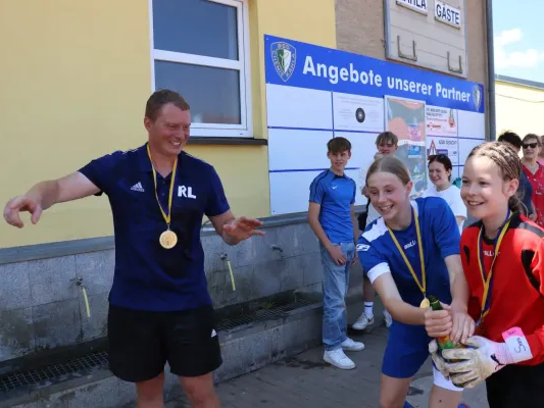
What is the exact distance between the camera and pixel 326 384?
4283mm

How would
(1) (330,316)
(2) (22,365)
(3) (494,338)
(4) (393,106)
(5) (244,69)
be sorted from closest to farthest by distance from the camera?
1. (3) (494,338)
2. (2) (22,365)
3. (1) (330,316)
4. (5) (244,69)
5. (4) (393,106)

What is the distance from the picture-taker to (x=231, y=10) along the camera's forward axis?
582 centimetres

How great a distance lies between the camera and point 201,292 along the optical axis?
283 cm

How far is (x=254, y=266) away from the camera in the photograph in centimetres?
550

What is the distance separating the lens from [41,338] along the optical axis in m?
4.05

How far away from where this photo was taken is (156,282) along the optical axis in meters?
2.69

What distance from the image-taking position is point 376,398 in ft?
13.1

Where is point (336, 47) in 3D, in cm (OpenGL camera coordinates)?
(84, 205, -681)

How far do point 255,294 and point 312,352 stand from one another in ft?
3.00

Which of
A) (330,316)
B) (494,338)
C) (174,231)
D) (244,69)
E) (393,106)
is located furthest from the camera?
(393,106)

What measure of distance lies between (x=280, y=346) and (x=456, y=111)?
20.3 feet

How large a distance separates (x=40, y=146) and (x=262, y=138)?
7.86ft

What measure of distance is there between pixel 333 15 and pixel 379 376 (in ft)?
15.0

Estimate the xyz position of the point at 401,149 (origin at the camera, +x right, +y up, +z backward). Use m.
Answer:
(1.96, 0.83, -7.88)

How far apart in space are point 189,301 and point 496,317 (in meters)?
1.49

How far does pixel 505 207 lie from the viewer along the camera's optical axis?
2.23m

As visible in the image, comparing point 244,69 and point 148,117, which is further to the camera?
point 244,69

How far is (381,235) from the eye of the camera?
274 cm

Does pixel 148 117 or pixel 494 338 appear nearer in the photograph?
pixel 494 338

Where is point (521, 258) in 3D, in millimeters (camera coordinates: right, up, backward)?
(982, -215, -2041)

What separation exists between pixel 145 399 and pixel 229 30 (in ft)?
13.8
